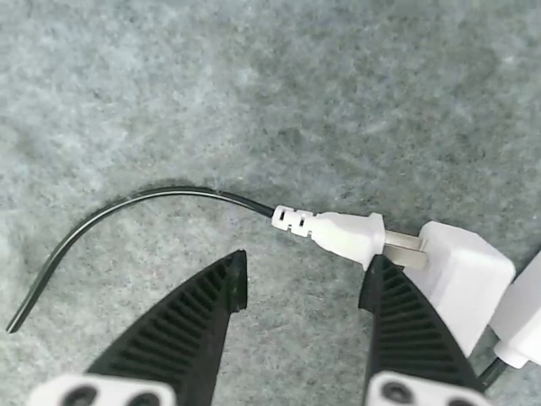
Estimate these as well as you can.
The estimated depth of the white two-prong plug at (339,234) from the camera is 13 cm.
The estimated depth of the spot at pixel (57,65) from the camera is 13 cm.
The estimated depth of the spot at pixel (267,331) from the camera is 16 cm.
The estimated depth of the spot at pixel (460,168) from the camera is 13 cm.
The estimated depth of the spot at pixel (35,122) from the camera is 13 cm.
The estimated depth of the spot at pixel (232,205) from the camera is 14 cm.
